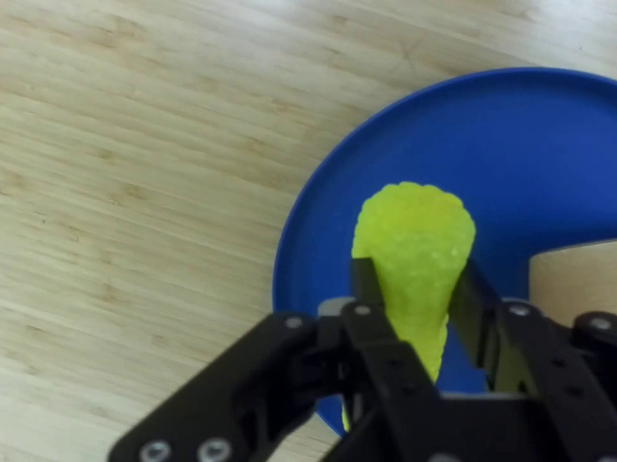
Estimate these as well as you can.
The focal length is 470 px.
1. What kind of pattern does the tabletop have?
It has a light wood grain with thin streaks and some darker brown marks.
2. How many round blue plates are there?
There is one round blue plate.
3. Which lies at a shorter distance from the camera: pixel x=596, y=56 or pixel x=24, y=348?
pixel x=596, y=56
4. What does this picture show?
A black gripper is at a bright yellow-green object over a round blue plate, with a tan object at the right, all on a light wooden surface.
